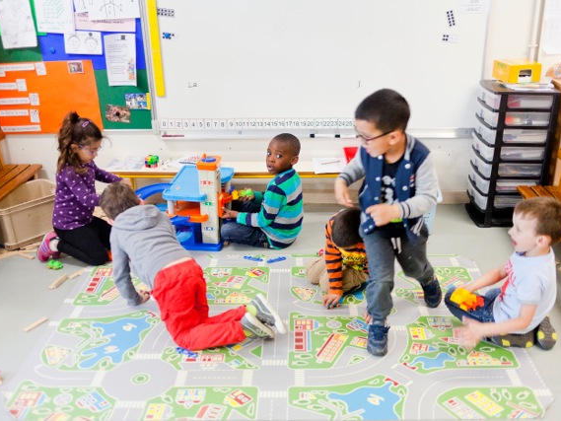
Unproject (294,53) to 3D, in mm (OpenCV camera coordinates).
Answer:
(94, -1066, 3927)

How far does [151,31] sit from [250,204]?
4.41 ft

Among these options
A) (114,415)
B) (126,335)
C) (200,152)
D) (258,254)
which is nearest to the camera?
(114,415)

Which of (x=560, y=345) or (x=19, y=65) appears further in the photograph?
(x=19, y=65)

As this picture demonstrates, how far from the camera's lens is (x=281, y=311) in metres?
2.98

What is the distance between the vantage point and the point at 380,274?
8.51 ft

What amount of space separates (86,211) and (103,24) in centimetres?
130

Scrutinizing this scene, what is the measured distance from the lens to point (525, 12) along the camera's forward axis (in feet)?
12.3

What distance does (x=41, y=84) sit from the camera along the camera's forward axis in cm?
410

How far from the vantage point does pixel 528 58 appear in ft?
12.7

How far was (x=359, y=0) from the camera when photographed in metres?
3.78

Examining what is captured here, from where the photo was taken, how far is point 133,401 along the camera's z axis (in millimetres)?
2384

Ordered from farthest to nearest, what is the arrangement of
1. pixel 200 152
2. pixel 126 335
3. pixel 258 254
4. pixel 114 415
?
pixel 200 152, pixel 258 254, pixel 126 335, pixel 114 415

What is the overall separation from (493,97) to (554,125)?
44 cm

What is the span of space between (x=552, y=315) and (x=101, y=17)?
3.31m

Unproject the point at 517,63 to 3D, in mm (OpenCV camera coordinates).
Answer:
(1502, -932, 3648)

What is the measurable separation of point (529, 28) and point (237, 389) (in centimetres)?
301

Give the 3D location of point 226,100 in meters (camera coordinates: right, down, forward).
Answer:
(-0.38, -0.78, 4.06)

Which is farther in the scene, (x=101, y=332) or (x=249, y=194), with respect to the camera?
(x=249, y=194)

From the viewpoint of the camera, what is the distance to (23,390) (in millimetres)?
2467

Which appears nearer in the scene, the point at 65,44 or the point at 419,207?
the point at 419,207

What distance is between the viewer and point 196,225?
3717mm

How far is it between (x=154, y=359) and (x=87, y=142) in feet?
4.53
